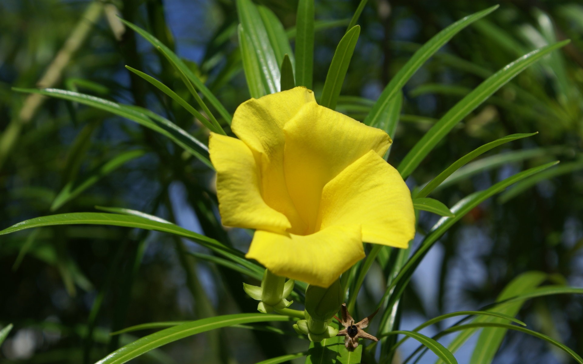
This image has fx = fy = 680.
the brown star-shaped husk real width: 1.3 cm
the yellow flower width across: 5.5 cm
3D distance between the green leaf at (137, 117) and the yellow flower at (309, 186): 7.3 cm
